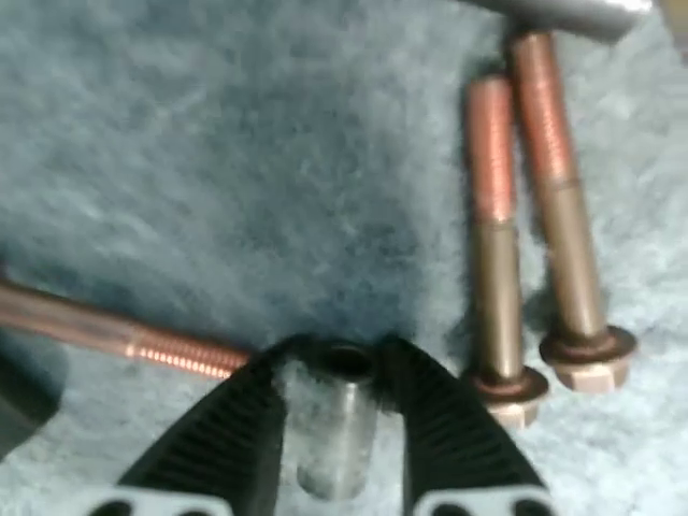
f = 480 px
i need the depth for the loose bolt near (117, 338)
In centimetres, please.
It's 11 centimetres away.
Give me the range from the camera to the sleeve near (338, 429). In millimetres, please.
Somewhere near 104 millimetres.
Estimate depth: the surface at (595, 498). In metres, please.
I'd say 0.13 metres.
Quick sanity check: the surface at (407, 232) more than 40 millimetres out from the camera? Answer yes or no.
yes
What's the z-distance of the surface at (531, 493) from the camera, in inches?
Close to 3 inches.
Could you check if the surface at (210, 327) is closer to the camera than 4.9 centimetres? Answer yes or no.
no
